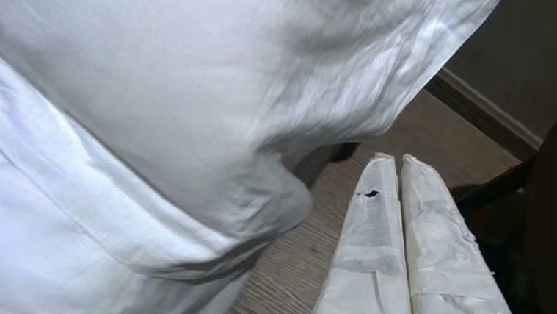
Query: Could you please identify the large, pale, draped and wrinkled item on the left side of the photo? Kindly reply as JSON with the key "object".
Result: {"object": "white cloth"}
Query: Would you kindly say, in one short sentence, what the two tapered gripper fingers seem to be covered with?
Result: They seem to be covered with whitish tape.
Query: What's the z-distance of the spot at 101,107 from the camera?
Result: The spot at 101,107 sits about 0.232 meters away.
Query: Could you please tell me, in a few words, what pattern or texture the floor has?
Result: Wood-grain streaks
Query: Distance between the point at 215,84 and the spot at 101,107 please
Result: I'd say 0.053 meters.
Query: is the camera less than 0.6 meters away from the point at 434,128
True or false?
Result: False.
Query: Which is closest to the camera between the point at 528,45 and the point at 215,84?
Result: The point at 215,84 is closer.
